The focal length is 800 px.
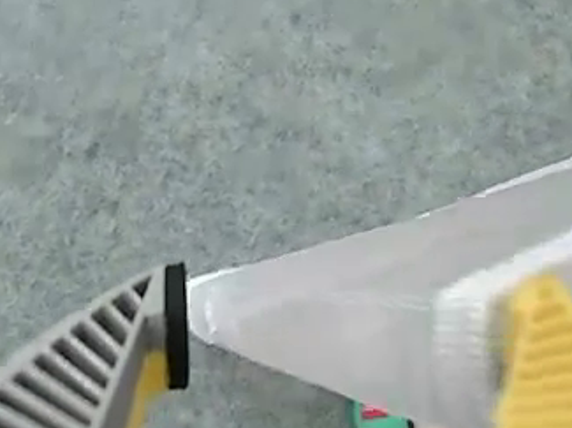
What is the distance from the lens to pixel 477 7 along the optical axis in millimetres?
360

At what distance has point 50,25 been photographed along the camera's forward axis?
1.048 ft

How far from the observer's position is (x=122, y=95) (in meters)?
0.322

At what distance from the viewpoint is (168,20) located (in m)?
0.331

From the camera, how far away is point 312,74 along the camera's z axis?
1.116ft

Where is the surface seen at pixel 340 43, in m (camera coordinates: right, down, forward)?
(0.024, -0.074, 0.345)

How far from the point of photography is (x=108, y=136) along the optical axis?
1.043 feet

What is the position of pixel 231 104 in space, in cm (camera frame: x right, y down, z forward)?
(-2.3, -4.5, 33.1)

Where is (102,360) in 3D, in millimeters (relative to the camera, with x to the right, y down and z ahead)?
(-25, 20, 111)

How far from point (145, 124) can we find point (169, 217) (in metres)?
0.040

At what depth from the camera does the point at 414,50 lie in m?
0.351

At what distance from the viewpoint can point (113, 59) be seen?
323 millimetres

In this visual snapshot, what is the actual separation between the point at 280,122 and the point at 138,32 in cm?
7.1

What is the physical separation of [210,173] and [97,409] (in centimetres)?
23.0

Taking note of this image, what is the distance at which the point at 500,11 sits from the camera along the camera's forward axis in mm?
362
